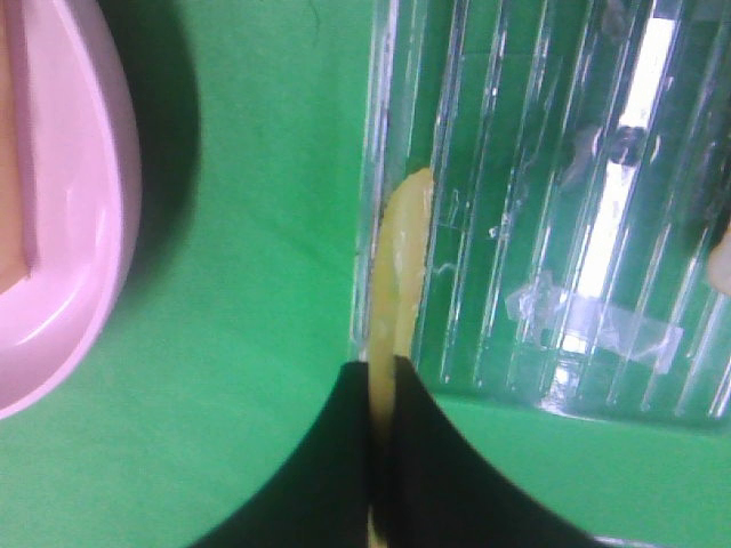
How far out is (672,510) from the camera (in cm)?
20.5

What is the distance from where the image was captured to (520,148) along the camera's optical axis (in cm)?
15.9

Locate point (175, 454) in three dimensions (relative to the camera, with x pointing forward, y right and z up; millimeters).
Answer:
(225, -74, -79)

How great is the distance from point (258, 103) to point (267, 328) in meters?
0.075

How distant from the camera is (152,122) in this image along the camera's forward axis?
169mm

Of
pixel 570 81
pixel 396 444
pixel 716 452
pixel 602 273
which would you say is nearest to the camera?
pixel 396 444

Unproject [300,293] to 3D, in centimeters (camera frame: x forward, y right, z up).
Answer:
(18.7, -2.1, -1.4)

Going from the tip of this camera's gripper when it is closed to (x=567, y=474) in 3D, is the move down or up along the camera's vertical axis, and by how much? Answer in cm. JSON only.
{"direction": "down", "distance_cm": 4.7}

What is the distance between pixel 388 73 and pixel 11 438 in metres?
0.208

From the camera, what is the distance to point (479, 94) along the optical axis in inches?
6.07

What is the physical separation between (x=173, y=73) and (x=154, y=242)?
55 millimetres

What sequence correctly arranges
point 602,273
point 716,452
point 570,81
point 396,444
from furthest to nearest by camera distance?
point 716,452, point 602,273, point 570,81, point 396,444

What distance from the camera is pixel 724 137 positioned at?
0.495ft

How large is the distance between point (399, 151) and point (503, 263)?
1.83 inches

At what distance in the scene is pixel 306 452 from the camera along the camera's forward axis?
0.083m

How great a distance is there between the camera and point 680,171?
0.510 ft

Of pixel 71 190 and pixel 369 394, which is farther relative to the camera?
pixel 71 190

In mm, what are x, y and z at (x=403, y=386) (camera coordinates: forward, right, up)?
(103, 7, -24)

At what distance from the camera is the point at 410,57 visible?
0.501 feet

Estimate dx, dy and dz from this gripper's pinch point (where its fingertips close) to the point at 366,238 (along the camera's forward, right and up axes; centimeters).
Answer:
(5.6, 0.0, 3.6)

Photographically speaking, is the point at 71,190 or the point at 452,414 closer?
the point at 71,190

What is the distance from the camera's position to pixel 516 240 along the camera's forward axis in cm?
17.0

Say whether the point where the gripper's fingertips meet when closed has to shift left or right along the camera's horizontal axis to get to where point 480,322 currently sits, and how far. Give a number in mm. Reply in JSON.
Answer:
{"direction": "right", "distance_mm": 36}

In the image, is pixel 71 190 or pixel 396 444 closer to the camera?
pixel 396 444

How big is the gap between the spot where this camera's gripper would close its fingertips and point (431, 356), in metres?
0.074

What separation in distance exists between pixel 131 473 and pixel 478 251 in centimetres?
16.7

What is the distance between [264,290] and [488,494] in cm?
12.9
